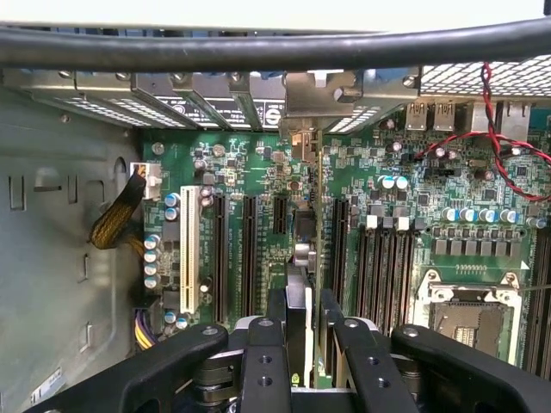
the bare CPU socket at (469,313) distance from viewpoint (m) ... 0.237
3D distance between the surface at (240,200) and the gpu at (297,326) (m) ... 0.120
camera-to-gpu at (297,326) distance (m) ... 0.130
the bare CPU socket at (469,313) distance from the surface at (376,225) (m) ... 0.096
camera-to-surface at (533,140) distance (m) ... 0.228
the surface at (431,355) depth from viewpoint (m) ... 0.094
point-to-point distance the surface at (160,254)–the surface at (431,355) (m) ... 0.189
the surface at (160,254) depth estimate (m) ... 0.236
